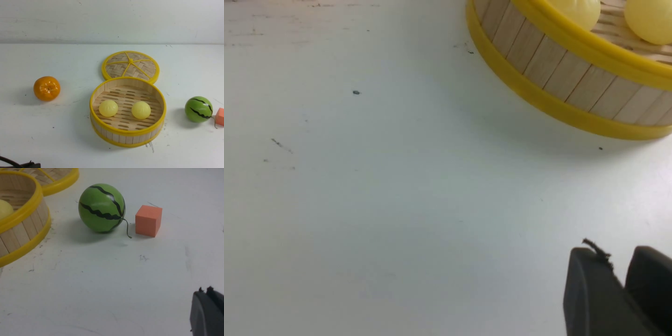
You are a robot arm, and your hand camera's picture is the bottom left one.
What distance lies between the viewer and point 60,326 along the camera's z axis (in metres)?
0.24

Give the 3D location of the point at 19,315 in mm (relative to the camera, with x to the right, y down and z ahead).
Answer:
(-110, 76, 258)

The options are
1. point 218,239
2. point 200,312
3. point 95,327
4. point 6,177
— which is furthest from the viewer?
point 6,177

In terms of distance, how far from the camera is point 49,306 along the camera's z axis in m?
0.26

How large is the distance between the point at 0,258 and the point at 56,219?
0.13 metres

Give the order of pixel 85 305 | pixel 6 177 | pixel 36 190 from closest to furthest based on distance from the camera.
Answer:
pixel 85 305, pixel 36 190, pixel 6 177

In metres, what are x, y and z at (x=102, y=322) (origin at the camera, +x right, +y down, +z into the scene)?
(-0.011, 0.080, 0.239)

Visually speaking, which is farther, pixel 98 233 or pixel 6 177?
pixel 6 177

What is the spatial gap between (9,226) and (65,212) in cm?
14.5

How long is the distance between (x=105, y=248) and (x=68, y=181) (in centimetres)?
25.6

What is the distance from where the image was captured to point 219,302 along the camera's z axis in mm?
94

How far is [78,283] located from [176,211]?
23.2cm

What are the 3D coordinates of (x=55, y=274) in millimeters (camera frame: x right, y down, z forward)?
(-80, 33, 303)

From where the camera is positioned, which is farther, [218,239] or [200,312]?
[218,239]

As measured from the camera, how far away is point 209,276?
273 millimetres

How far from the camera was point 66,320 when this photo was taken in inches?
9.68

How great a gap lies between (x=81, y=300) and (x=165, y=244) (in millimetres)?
155

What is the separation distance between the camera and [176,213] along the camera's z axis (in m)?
0.39

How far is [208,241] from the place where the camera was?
326 millimetres

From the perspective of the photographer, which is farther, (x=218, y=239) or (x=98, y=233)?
(x=98, y=233)

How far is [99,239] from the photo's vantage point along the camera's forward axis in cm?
35.4

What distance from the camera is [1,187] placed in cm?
44.5

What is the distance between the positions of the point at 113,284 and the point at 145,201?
0.23 m
